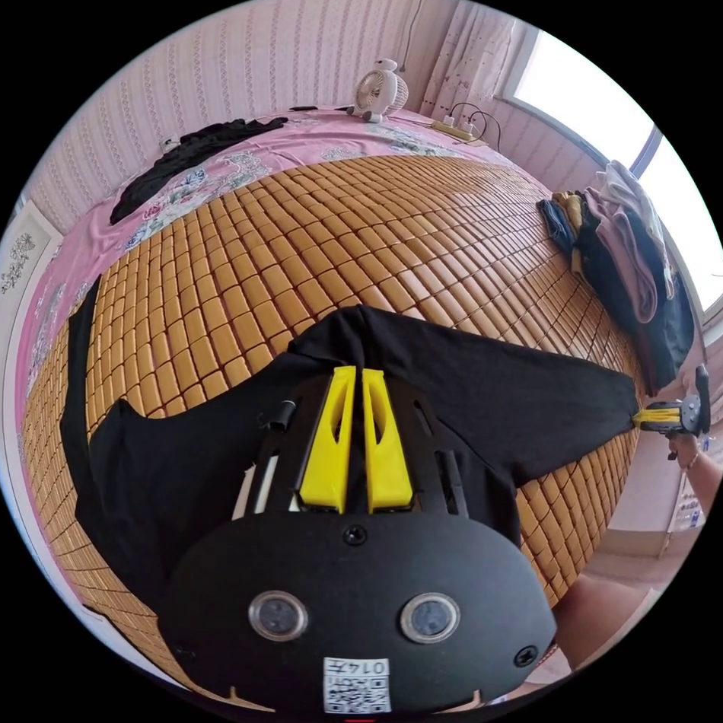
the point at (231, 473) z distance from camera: 147 mm
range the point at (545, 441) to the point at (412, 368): 188 mm
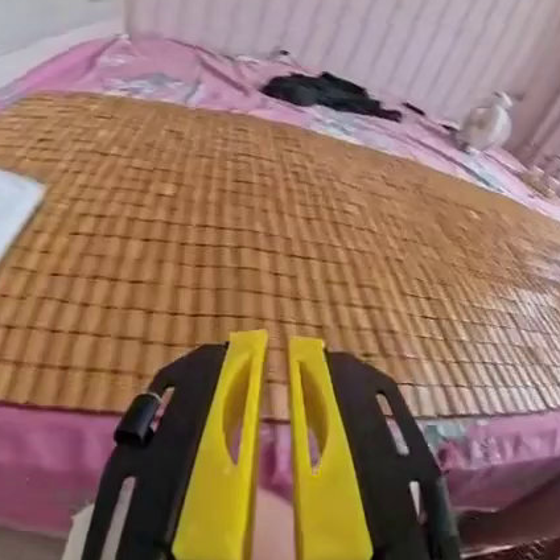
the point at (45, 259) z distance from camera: 440 mm
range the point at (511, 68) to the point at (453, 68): 425 mm
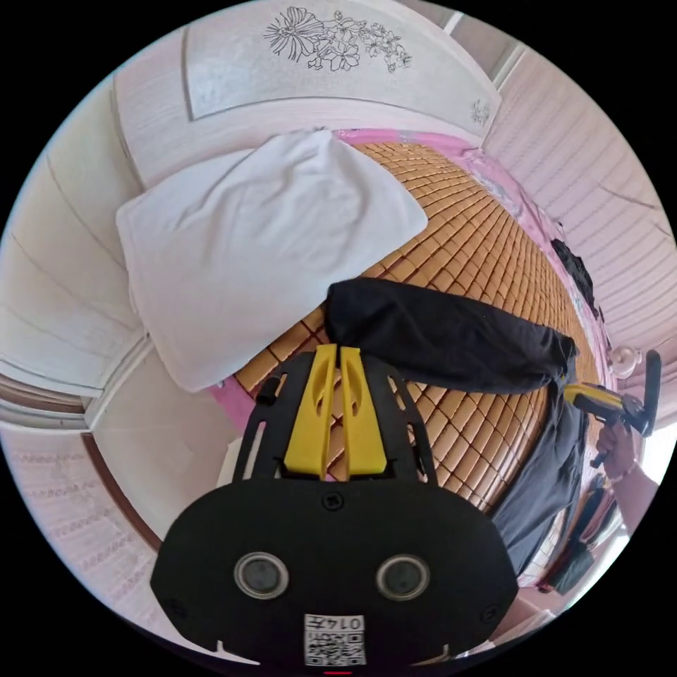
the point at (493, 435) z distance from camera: 232 mm
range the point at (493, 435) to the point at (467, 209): 532 mm
